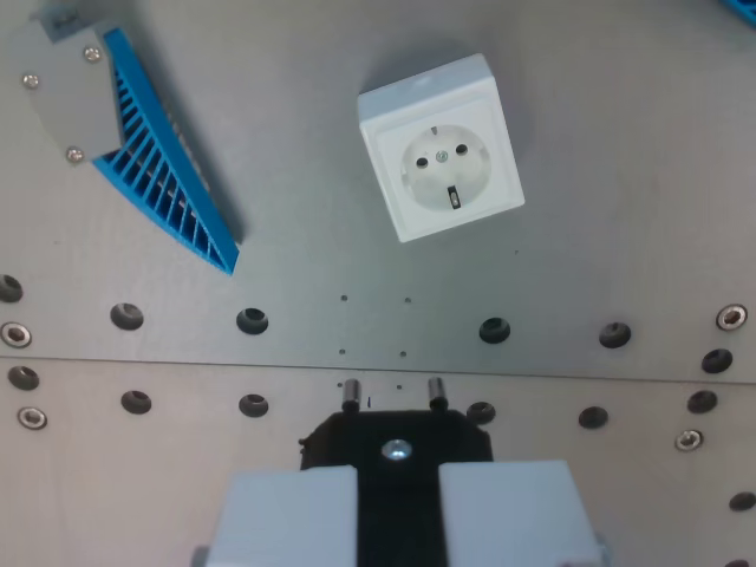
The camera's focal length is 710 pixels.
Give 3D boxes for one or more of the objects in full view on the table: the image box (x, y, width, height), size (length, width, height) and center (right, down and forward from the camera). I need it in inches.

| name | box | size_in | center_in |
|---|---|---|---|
| white power socket | [358, 54, 166, 188] | [2.4, 2.4, 2.0] | [1.1, -2.6, 13.3] |

